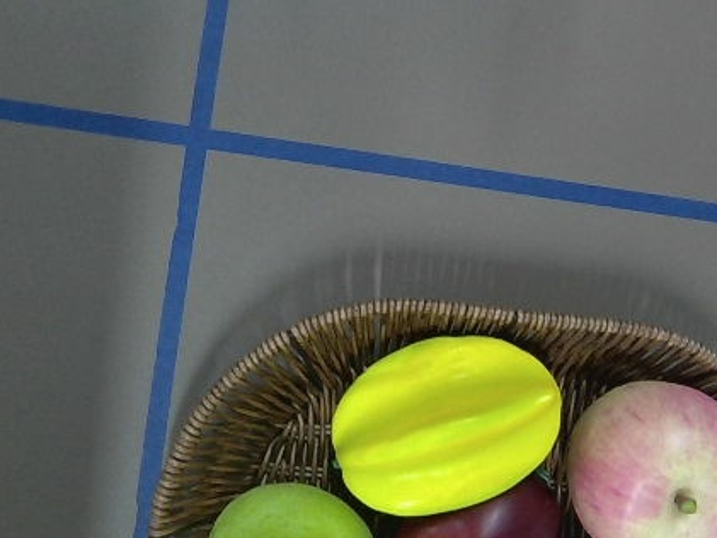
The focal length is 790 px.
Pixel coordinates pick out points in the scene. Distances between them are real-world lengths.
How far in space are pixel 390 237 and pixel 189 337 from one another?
0.108m

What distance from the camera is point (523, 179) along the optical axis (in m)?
0.385

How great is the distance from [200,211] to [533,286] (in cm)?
16.8

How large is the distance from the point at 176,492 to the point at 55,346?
3.60 inches

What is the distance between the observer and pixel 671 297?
0.399m

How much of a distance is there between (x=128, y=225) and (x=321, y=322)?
0.105m

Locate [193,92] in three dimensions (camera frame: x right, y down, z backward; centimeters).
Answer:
(-7.8, -8.3, -36.6)

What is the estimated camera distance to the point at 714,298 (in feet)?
1.316

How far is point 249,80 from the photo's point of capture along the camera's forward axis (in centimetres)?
36.7

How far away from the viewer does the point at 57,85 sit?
0.359 metres

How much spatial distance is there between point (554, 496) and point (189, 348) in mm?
182

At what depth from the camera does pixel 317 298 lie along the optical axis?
38.3 centimetres

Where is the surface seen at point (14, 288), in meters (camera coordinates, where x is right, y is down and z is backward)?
(-0.160, 0.009, -0.369)

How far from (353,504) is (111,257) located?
0.161 m

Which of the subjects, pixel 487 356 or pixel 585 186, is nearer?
pixel 487 356

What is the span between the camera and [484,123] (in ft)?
1.247

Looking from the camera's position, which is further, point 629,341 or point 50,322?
point 50,322

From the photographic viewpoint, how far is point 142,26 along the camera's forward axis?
360 mm

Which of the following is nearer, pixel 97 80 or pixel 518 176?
pixel 97 80

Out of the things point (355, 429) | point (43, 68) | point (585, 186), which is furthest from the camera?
point (585, 186)

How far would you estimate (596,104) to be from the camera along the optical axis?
0.384m

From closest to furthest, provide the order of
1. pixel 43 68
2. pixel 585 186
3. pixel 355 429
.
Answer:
pixel 355 429, pixel 43 68, pixel 585 186

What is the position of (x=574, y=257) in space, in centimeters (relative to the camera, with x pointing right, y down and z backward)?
(10.8, -0.6, -39.2)
